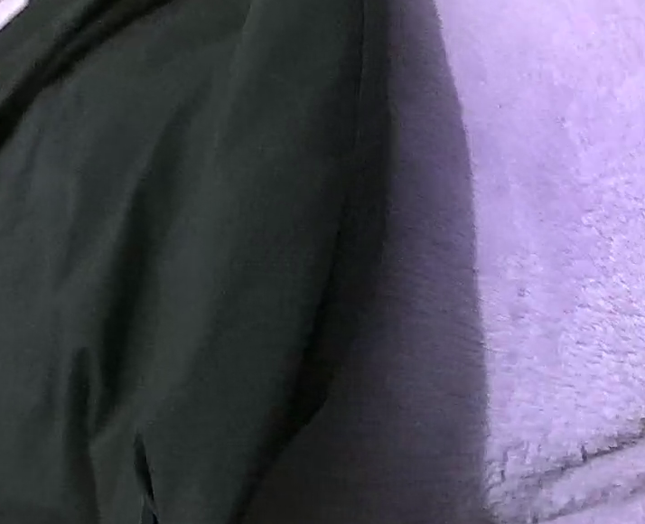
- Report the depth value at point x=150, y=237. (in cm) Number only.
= 23.0
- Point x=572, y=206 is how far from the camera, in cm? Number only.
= 14.8
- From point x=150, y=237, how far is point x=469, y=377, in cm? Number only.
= 14.7
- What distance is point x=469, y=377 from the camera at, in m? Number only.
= 0.146
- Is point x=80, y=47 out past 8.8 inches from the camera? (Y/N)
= Y
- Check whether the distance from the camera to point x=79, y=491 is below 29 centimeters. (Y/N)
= Y
